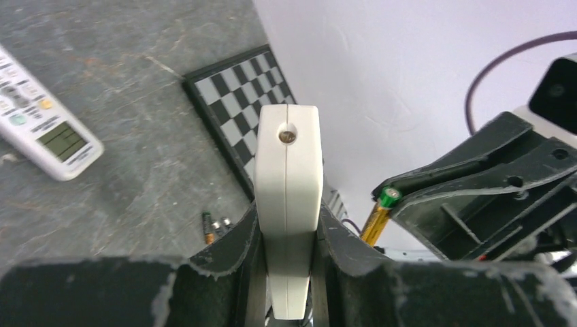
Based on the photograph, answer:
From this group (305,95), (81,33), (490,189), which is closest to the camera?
(490,189)

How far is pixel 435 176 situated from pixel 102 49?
1.198 ft

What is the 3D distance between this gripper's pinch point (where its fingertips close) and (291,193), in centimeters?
6.4

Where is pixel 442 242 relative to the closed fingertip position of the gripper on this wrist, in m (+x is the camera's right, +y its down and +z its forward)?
(0.098, 0.032, 0.038)

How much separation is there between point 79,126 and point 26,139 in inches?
1.67

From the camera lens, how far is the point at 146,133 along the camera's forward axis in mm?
351

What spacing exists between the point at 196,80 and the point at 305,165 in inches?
15.18

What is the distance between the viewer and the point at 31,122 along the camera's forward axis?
9.28 inches

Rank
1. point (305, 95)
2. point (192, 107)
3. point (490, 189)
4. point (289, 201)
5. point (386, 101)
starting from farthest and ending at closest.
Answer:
point (305, 95), point (386, 101), point (192, 107), point (490, 189), point (289, 201)

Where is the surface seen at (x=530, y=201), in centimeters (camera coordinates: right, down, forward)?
(14.3, 2.2, 17.6)

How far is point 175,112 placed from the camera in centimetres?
39.8

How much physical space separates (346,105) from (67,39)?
1.900 ft

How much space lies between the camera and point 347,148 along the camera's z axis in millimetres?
784

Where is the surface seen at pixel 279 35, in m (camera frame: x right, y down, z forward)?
(-0.033, -0.323, 0.737)

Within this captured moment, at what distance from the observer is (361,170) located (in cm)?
79.3

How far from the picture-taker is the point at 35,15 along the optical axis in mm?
279

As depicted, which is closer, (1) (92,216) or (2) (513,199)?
(2) (513,199)

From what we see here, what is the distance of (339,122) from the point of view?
767mm

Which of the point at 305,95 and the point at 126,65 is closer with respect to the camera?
the point at 126,65

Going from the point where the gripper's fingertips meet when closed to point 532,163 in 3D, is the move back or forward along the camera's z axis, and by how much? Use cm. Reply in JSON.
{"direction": "forward", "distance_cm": 2.4}

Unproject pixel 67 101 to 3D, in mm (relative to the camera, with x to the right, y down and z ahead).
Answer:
(-220, -61, 283)

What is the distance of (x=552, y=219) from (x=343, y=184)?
0.65 m

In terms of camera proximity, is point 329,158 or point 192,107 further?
point 329,158

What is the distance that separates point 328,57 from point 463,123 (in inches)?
13.86

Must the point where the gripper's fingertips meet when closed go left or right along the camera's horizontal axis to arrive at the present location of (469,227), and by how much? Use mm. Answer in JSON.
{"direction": "right", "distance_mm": 115}

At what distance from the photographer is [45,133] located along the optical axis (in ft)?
0.80

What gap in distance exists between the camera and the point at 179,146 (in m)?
0.39
